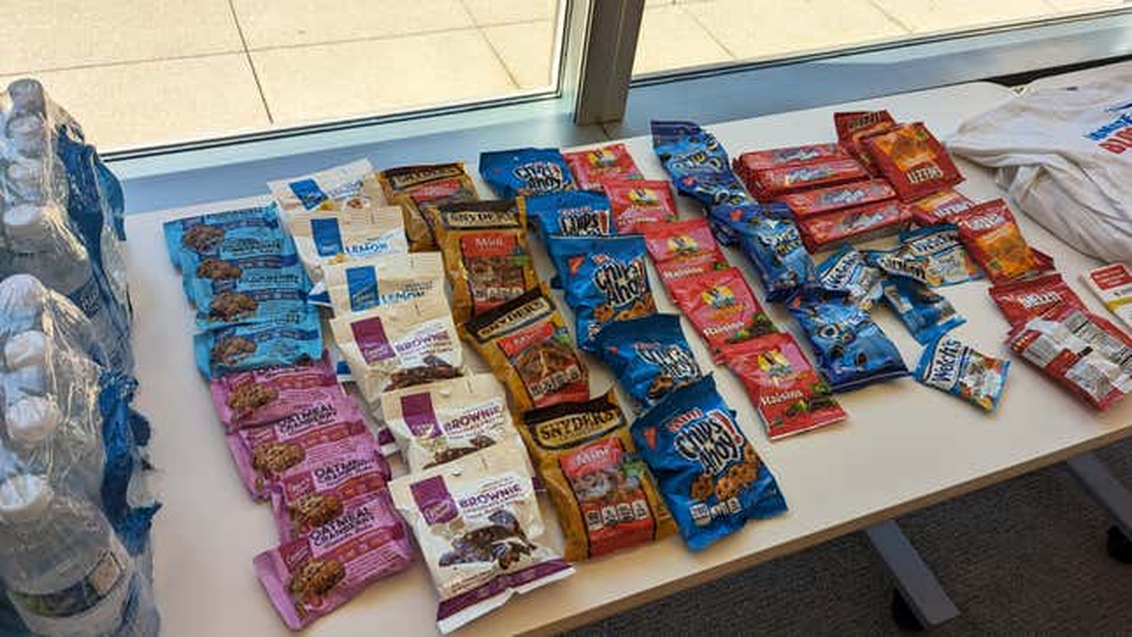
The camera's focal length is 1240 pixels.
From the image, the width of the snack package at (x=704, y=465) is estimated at 9.2 cm.
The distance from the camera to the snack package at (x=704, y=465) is 113.6 cm.
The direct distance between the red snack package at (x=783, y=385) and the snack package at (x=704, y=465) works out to 15.1 cm.
